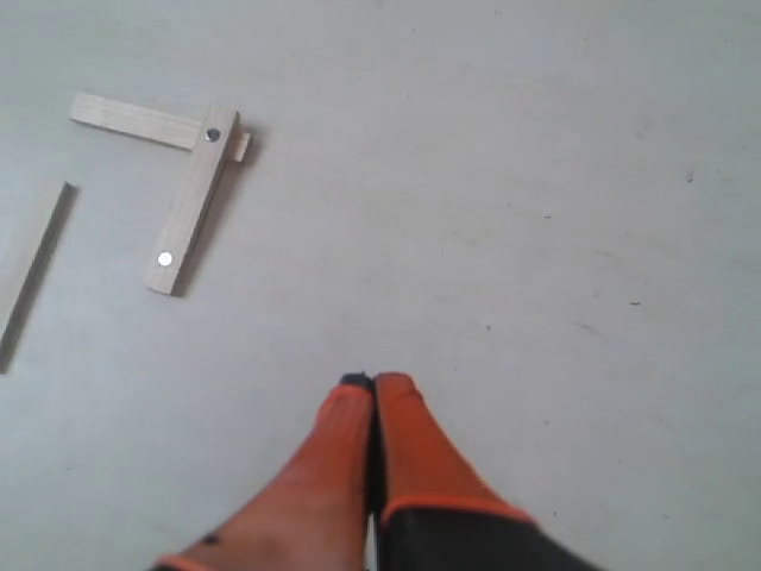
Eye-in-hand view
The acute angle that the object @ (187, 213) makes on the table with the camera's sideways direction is 73°.
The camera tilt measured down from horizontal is 74°.
